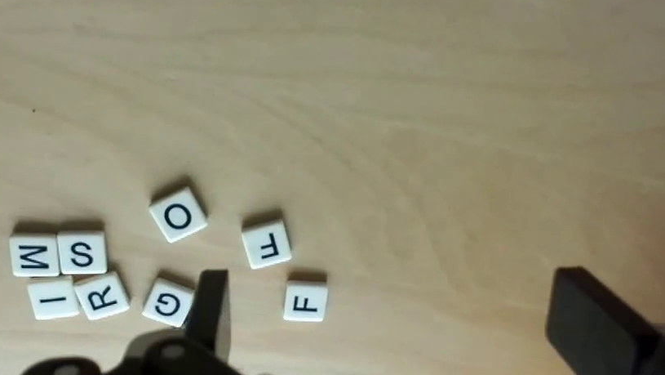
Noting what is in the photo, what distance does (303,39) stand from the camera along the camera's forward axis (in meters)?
0.232

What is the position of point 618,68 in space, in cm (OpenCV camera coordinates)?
(11.6, -4.8, 25.9)

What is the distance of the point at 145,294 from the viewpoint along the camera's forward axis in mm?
257

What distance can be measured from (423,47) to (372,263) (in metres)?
0.095

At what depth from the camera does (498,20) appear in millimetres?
244

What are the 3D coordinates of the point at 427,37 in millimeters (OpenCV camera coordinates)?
(37, -58, 241)

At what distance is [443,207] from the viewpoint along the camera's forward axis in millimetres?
268

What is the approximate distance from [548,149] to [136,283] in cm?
18.7

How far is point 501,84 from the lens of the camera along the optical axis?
9.95 inches

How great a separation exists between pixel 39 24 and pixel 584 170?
0.756 ft

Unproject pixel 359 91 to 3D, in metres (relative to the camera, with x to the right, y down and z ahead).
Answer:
(0.010, -0.038, 0.243)

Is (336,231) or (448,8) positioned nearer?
(448,8)

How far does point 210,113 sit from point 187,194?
35 mm

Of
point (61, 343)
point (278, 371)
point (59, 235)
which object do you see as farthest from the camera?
point (278, 371)

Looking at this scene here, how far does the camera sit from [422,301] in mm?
283

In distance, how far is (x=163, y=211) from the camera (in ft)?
0.795

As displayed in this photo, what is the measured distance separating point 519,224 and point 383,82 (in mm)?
93

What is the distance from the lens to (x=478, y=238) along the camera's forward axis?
27.6 centimetres

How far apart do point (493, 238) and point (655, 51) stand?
0.099 meters

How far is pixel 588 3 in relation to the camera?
247 mm

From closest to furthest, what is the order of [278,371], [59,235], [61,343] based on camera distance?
1. [59,235]
2. [61,343]
3. [278,371]

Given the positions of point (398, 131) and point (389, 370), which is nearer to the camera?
point (398, 131)

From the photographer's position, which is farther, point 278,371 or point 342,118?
point 278,371
